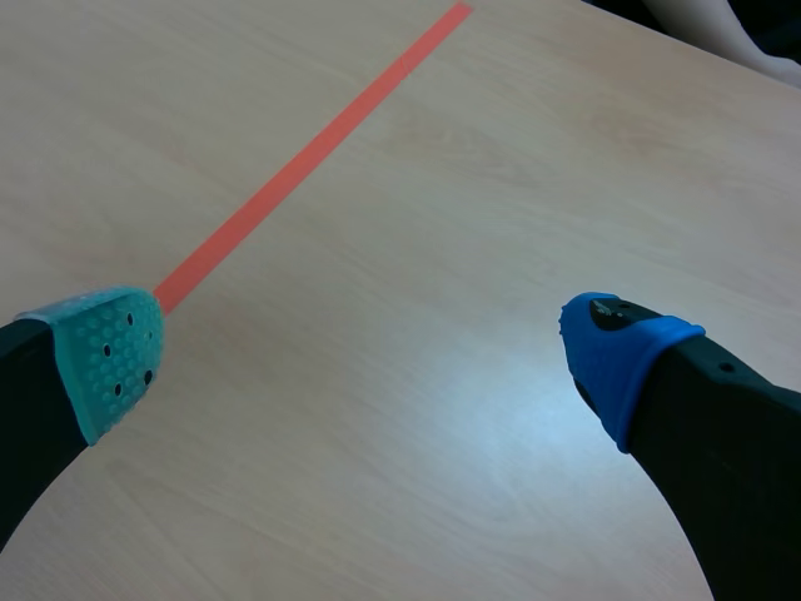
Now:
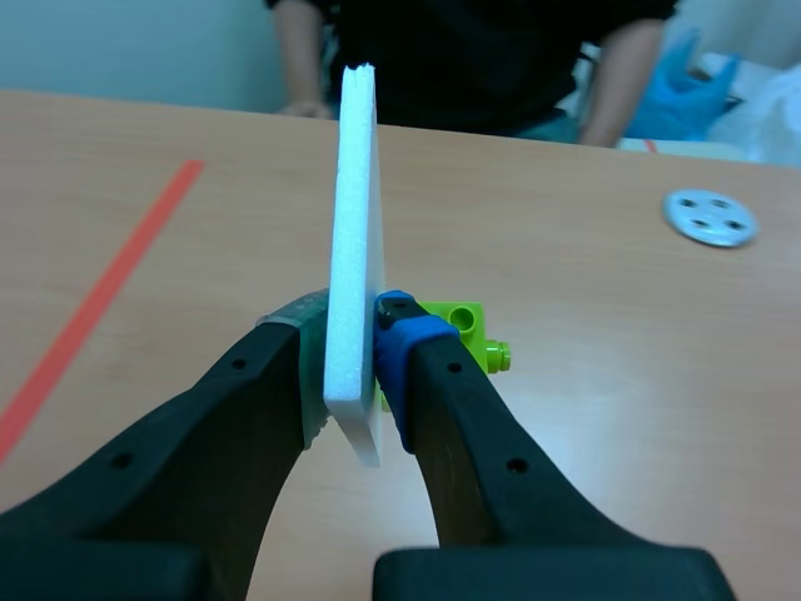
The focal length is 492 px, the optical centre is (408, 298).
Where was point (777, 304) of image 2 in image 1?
out of view
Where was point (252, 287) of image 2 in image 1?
[491, 123]
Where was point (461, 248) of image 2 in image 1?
[673, 153]
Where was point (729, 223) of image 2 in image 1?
out of view
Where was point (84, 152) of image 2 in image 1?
out of view
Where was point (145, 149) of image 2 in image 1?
out of view
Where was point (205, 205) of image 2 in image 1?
[465, 46]
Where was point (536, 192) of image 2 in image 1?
[759, 128]
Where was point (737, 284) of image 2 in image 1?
out of view
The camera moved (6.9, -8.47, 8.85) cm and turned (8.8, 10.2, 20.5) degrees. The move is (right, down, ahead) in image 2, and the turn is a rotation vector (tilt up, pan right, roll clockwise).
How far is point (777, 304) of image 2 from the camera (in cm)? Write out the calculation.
In image 1: out of view, so can't triangulate
Depth ≈ 39.5 cm
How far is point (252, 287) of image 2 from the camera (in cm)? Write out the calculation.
In image 1: (491, 123)
Lens distortion: small
Corrected for the turn = (491, 123) rotated by (-8.8, -10.2, -20.5) degrees = (352, 202)
Shift in x = 352 - 252 = 100 px
Pixels from centre = 352 - 408 = -56 px
Depth = (focal length * move right - pixels from centre * move ahead) / shift = (492 * 6.9 - (-56) * 8.85) / 100 = (3394.8 - (-495.6)) / 100 = 3890.4 / 100 = 38.9 cm
